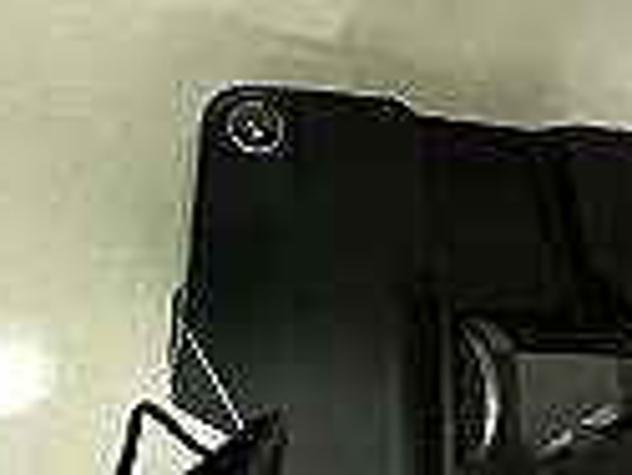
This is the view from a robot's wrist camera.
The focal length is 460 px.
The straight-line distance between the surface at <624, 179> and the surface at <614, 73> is twenty-one inches.
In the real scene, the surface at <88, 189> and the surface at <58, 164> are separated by two inches, point to point.
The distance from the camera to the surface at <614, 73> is thirty-five inches.
